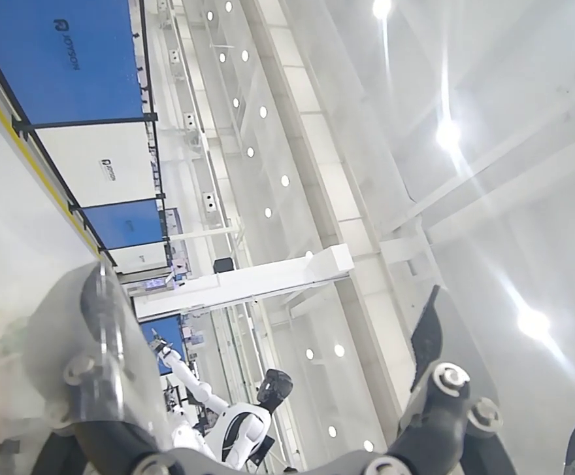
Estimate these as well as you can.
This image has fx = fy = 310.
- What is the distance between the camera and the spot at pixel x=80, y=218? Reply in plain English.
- From the viewpoint of this photo, the spot at pixel x=80, y=218 is 3.83 metres away.
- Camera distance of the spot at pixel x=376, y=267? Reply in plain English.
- Looking through the camera, the spot at pixel x=376, y=267 is about 6.15 metres away.
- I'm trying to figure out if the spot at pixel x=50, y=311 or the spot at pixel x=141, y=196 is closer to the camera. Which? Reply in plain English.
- For the spot at pixel x=50, y=311 versus the spot at pixel x=141, y=196, closer to the camera is the spot at pixel x=50, y=311.
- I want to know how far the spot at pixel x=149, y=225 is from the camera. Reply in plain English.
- Seen from the camera, the spot at pixel x=149, y=225 lies at a depth of 4.40 metres.
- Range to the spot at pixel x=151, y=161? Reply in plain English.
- The image puts the spot at pixel x=151, y=161 at a depth of 3.35 metres.
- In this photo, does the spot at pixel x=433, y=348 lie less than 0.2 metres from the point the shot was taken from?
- Yes.
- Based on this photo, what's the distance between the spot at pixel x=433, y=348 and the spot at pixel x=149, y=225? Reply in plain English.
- Between the spot at pixel x=433, y=348 and the spot at pixel x=149, y=225, the distance is 4.76 metres.
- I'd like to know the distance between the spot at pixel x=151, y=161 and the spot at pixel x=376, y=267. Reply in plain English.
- Taking depth into account, the spot at pixel x=151, y=161 and the spot at pixel x=376, y=267 are 4.48 metres apart.
